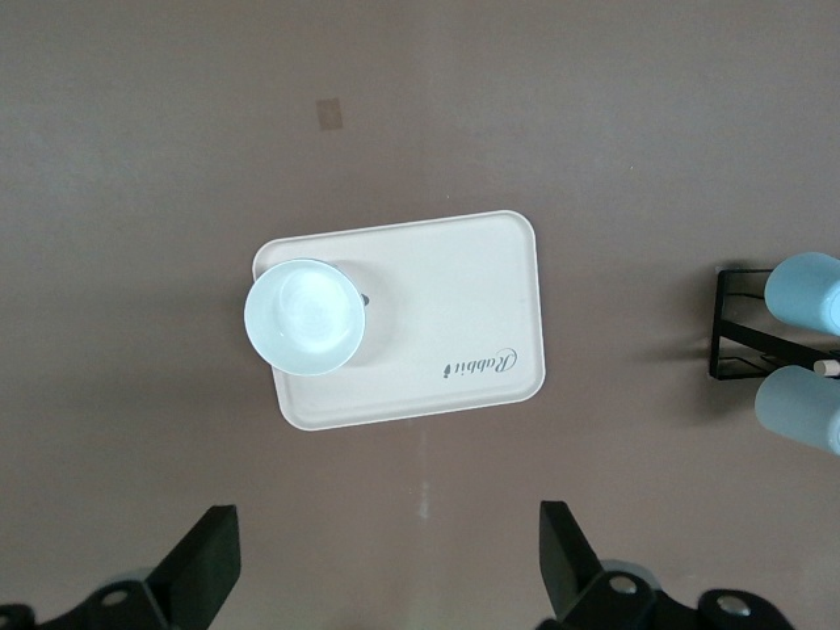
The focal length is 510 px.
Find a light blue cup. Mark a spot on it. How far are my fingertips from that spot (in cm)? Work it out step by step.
Where the fingertips would meet: pixel (392, 513), depth ~ 16.4 cm
Light blue cup: pixel (803, 288), depth ~ 47.2 cm
Ahead = object depth - fingertip depth = 47.2 - 16.4 = 30.8 cm
Right of the fingertips ~ 36.6 cm
Down from the fingertips ~ -9.3 cm
Straight-line distance = sqrt(ahead**2 + right**2 + down**2) = sqrt(30.8**2 + 36.6**2 + (-9.3)**2) = 48.7 cm
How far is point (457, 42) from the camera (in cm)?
51.7
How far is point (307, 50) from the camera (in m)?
0.510
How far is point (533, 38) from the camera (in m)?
0.520
